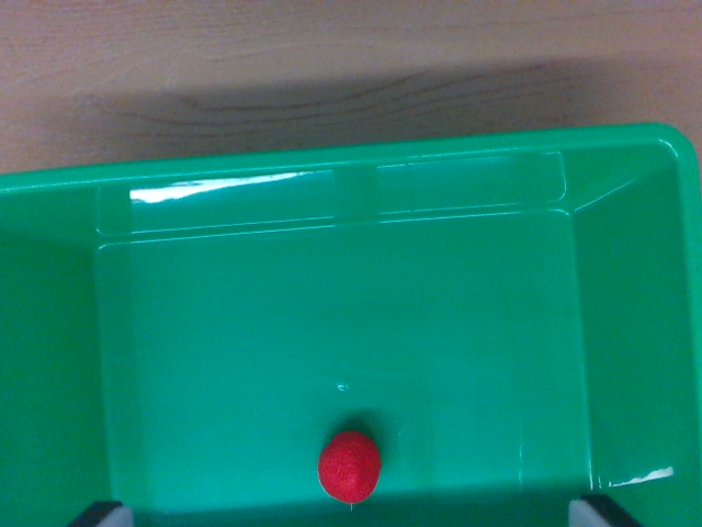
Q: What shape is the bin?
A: Rectangular with rounded corners.
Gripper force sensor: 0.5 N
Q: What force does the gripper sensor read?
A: 0.5 N
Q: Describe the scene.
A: A shiny green plastic bin sits on a brown wood-grain surface, seen from above. A single small red object with a textured surface lies inside it. Dark gripper tips show at the bottom corners of the view.
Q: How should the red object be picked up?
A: Grip it gently from both sides, as it may be soft, and lift it straight up.
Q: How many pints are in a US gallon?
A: There are 8 US pints in a US gallon.
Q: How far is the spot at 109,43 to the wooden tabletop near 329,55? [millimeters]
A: 91
